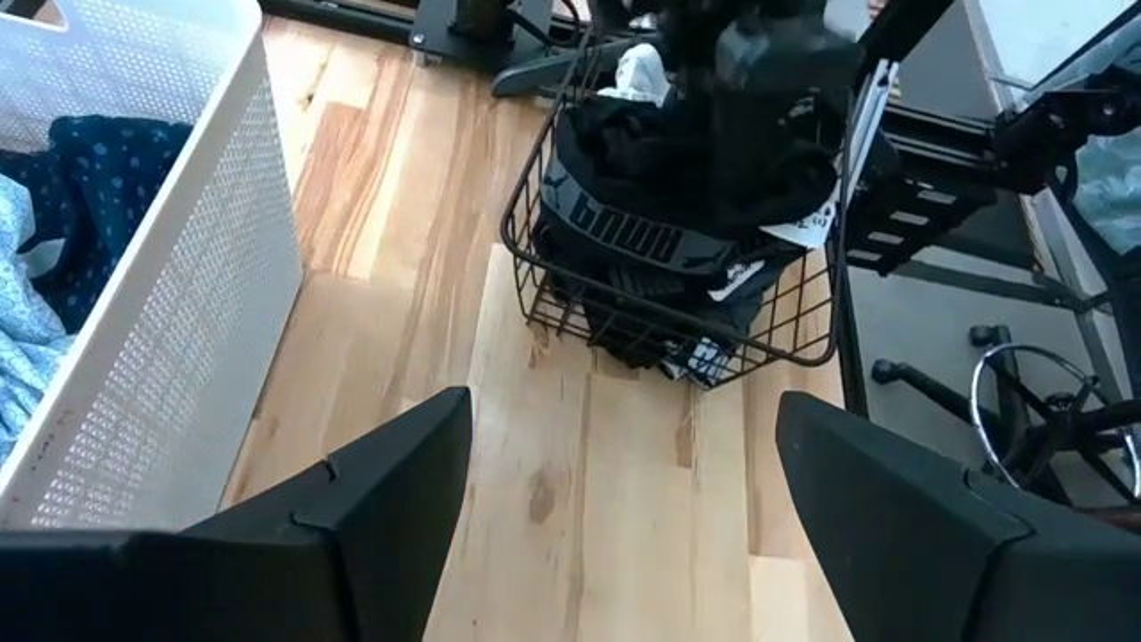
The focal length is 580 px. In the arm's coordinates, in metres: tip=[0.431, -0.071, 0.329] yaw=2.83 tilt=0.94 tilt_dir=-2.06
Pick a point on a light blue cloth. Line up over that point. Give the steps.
Light blue cloth: pixel (32, 337)
Spot straight below the gripper: (476, 616)
Gap right in the image ≈ -0.226 m
Gap up in the image ≈ 0.095 m
Image right, in the arm's axes = (cos(yaw), sin(yaw)) = (cos(2.83), sin(2.83)) = (-0.952, 0.307)
Image up, in the arm's axes = (-sin(yaw), cos(yaw)) = (-0.307, -0.952)
Move = gap right · image right + gap up · image up = -0.226 · (-0.952, 0.307) + 0.095 · (-0.307, -0.952) = (0.186, -0.160) m
Goal = tip + move = (0.431, -0.071) + (0.186, -0.160) = (0.617, -0.231) m
Length of the move = √(0.186² + (-0.160)²) = 0.245 m
Lined up already (within 0.02 m)? 0.245 ≥ 0.02, so no
